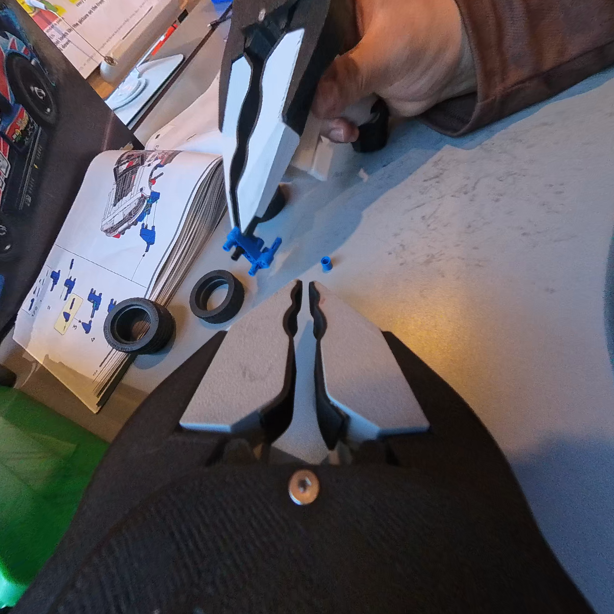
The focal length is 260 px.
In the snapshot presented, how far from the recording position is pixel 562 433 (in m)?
0.12

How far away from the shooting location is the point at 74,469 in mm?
128

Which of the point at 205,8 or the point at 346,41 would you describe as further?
the point at 205,8

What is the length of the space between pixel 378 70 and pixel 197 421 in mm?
200

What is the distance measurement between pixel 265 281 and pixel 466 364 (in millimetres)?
146

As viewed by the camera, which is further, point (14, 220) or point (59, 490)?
point (14, 220)

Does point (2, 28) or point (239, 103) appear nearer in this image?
point (239, 103)

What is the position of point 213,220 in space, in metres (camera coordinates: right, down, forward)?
(-0.090, -0.084, 0.249)

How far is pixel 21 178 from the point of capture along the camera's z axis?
0.905ft

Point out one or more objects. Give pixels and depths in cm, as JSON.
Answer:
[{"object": "loose blue pin", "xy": [326, 264], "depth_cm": 18.4}, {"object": "open instruction booklet", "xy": [133, 232], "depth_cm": 24.8}, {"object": "blue assembly", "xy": [253, 249], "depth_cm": 17.3}, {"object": "dark set box", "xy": [19, 99], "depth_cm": 26.1}]

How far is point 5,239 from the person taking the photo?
0.907 feet

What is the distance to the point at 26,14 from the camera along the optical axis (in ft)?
0.82

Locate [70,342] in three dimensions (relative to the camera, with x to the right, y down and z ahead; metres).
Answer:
(-0.216, 0.033, 0.236)

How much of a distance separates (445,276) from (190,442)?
0.527 feet

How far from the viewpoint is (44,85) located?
272mm

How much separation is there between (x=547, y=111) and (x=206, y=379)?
282 millimetres

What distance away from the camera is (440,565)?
4.1 centimetres

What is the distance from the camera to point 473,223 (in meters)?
0.17
